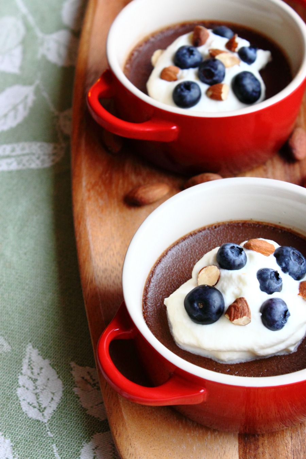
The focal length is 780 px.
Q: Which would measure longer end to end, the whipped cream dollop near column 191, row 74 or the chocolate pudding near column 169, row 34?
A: The chocolate pudding.
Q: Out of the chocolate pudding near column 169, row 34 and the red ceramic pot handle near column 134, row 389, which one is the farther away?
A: The chocolate pudding.
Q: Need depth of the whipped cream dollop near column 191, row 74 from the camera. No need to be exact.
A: 38 cm.
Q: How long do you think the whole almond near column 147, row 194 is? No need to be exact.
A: 2 cm.
